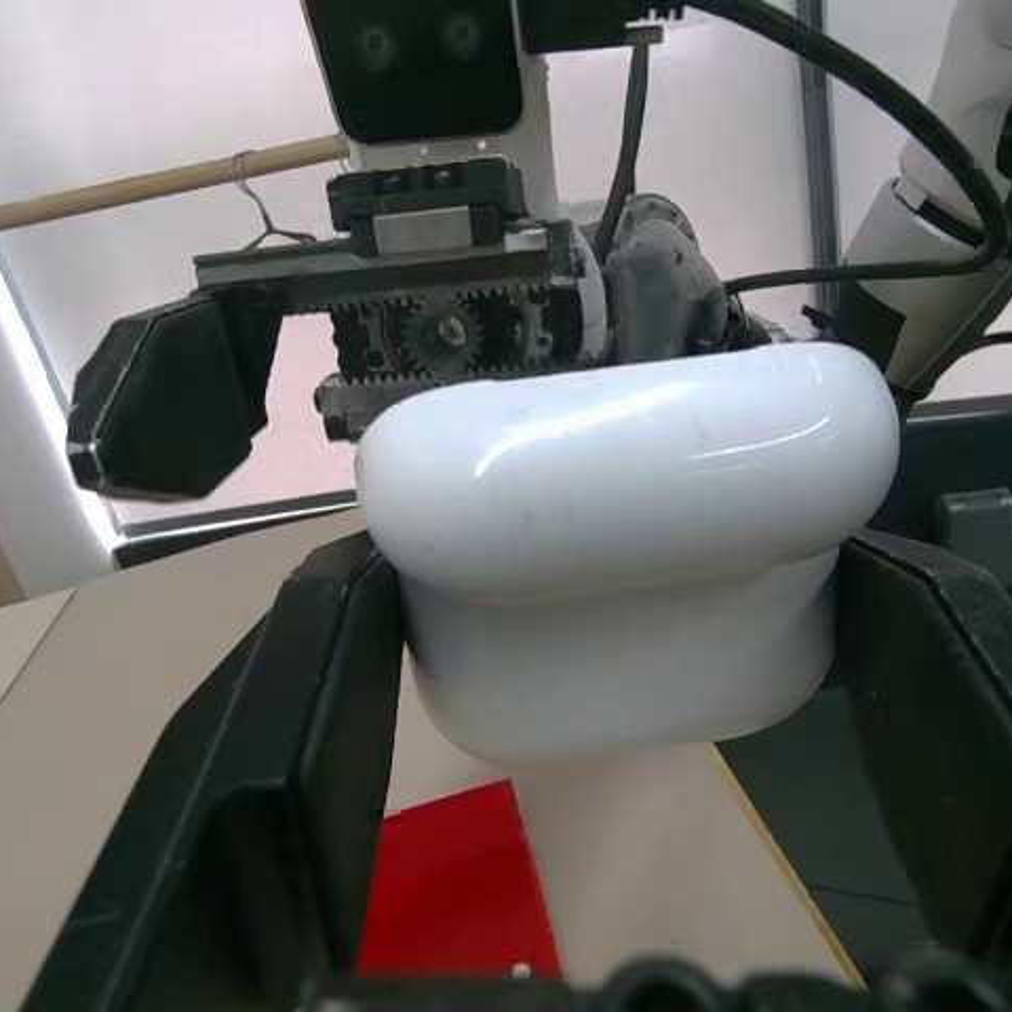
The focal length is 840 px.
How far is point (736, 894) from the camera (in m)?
0.276
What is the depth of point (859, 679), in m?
0.090
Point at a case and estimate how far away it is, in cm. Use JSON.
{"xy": [618, 549], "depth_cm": 7.8}
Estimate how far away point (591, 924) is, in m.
0.276
